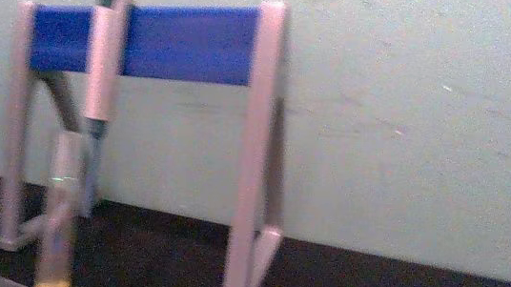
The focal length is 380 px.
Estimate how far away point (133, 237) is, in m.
0.473
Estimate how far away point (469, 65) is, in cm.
37.2
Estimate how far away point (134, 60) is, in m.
0.361
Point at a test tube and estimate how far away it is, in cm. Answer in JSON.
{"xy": [52, 285], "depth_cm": 23.1}
